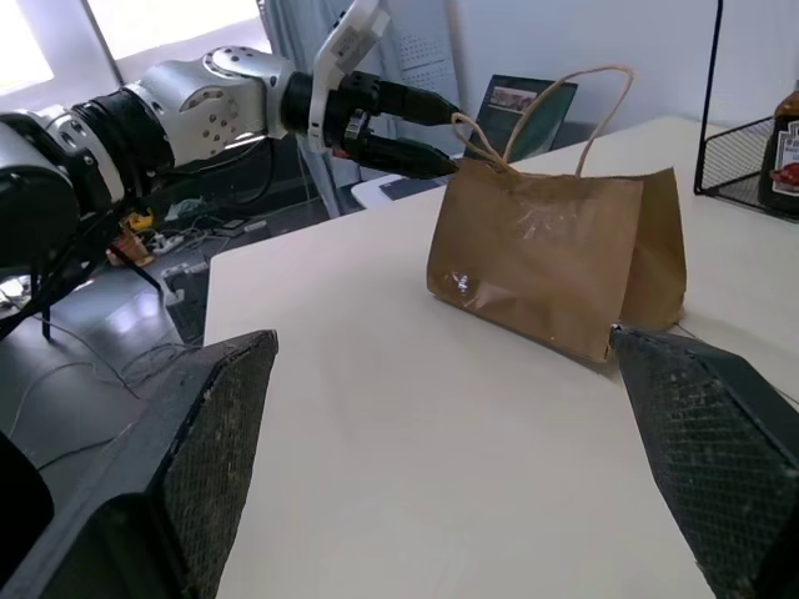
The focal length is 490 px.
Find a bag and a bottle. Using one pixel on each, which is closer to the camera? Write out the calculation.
Bag: pixel (558, 258), depth ≈ 37.0 cm
Bottle: pixel (780, 162), depth ≈ 46.5 cm
Comparison: 37.0 < 46.5
Answer: bag
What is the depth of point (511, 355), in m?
0.394
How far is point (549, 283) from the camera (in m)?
0.375
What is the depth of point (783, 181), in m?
0.468
